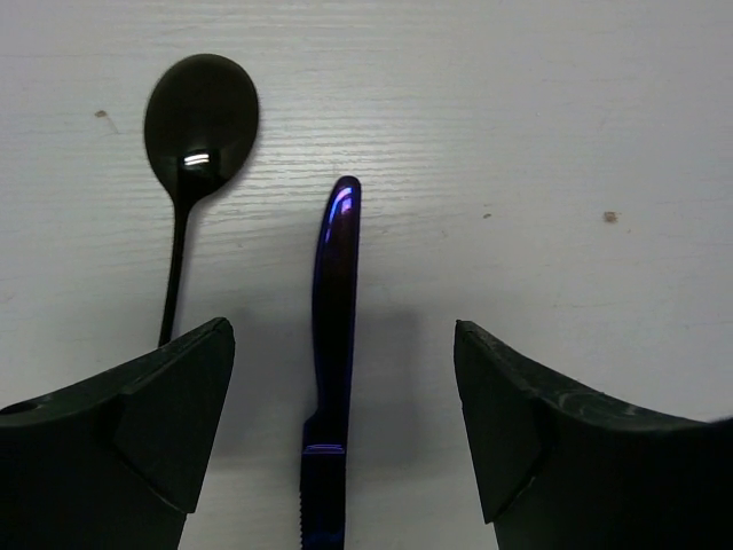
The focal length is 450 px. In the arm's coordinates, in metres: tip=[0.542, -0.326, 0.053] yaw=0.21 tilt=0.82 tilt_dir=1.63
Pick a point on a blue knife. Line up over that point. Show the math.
Blue knife: pixel (332, 344)
Spot straight below the gripper: (333, 316)
Error right in the image ≈ 0.000 m
Error up in the image ≈ -0.011 m
Image right, in the arm's axes = (cos(yaw), sin(yaw)) = (cos(0.21), sin(0.21)) = (0.978, 0.208)
Image up, in the arm's axes = (-sin(yaw), cos(yaw)) = (-0.208, 0.978)
Move = error right · image right + error up · image up = 0.000 · (0.978, 0.208) + (-0.011) · (-0.208, 0.978) = (0.002, -0.011) m
New position = tip + move = (0.542, -0.326) + (0.002, -0.011) = (0.544, -0.337) m
Length of the move = √(0.002² + (-0.011)²) = 0.011 m
Lined up already (within 0.02 m)? 0.011 < 0.02, so yes
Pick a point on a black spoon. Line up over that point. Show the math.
Black spoon: pixel (201, 115)
Spot straight below the gripper: (333, 316)
Error right in the image ≈ -0.048 m
Error up in the image ≈ 0.075 m
Image right, in the arm's axes = (cos(yaw), sin(yaw)) = (cos(0.21), sin(0.21)) = (0.978, 0.208)
Image up, in the arm's axes = (-sin(yaw), cos(yaw)) = (-0.208, 0.978)
Move = error right · image right + error up · image up = -0.048 · (0.978, 0.208) + 0.075 · (-0.208, 0.978) = (-0.063, 0.063) m
New position = tip + move = (0.542, -0.326) + (-0.063, 0.063) = (0.479, -0.263) m
Length of the move = √((-0.063)² + 0.063²) = 0.089 m
Lined up already (within 0.02 m)? 0.089 ≥ 0.02, so no
